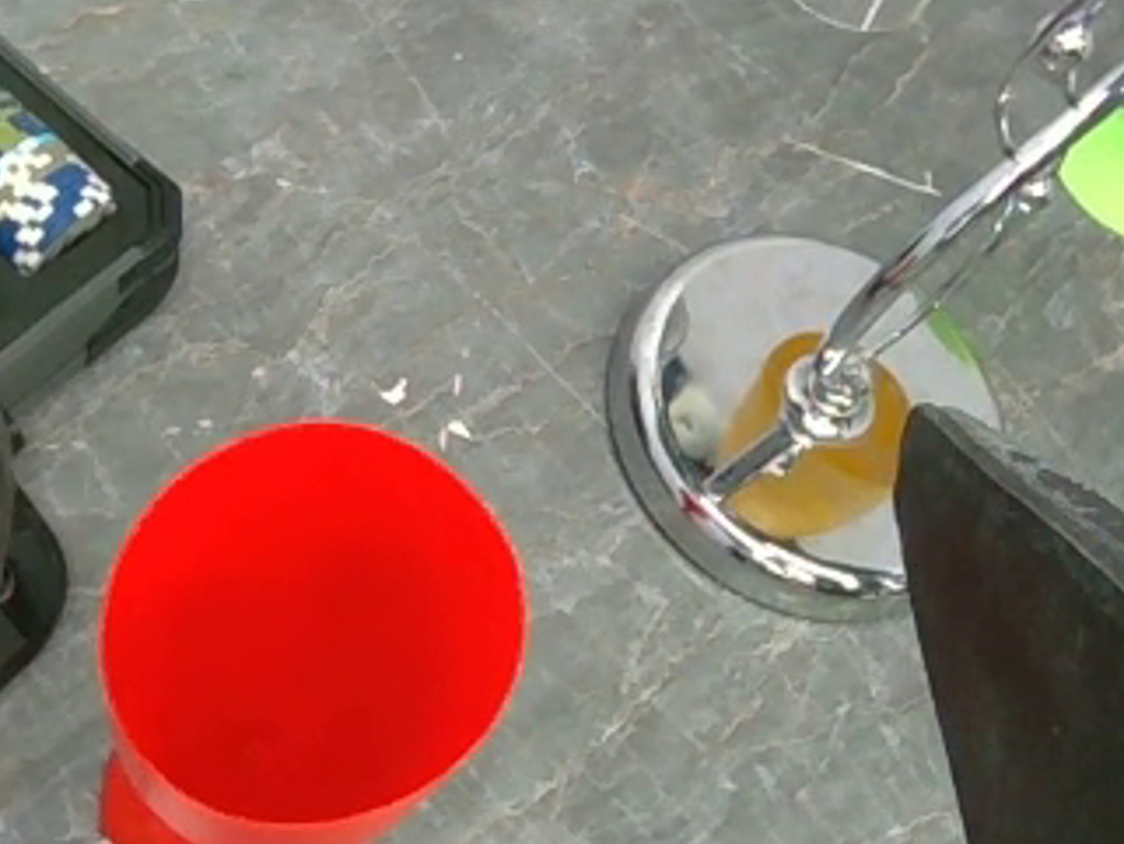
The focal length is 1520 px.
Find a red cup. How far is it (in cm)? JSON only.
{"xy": [309, 639], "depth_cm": 34.0}
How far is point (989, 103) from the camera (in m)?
0.662
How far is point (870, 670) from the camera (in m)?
0.501
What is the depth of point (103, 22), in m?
0.570
